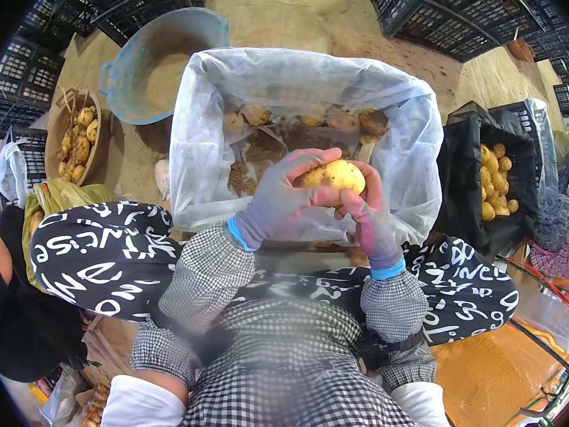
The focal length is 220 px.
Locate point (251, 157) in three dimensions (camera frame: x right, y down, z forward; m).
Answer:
(-0.095, -0.157, 0.597)

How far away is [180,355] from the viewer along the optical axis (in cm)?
21.2

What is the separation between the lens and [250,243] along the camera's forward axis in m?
0.271

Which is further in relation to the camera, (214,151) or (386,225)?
(214,151)

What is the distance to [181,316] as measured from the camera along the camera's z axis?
24.6 cm

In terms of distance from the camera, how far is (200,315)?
0.828ft

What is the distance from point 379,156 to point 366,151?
21.3 cm

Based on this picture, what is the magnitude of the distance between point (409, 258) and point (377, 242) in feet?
0.818

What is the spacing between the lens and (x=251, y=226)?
0.264 meters

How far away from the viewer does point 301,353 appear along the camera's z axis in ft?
0.867

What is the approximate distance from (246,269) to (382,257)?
0.636 feet

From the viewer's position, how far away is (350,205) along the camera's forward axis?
0.878 feet

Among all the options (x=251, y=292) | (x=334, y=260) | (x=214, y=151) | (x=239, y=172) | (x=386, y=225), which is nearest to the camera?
(x=386, y=225)

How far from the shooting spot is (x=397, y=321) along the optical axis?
0.905ft

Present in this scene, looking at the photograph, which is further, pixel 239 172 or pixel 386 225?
pixel 239 172

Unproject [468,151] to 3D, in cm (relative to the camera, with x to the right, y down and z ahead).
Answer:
(48.0, -16.8, 40.9)

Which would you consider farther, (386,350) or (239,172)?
(239,172)

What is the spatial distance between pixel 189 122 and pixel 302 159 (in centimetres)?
22.4

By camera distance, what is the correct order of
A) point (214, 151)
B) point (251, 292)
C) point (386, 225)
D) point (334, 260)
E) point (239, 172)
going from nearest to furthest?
point (386, 225), point (251, 292), point (214, 151), point (334, 260), point (239, 172)

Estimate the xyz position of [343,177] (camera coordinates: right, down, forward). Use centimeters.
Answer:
(7.4, -4.6, 26.8)

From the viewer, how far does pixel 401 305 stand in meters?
0.275

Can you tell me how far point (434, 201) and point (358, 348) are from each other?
31.8 cm

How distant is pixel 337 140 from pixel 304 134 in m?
0.097
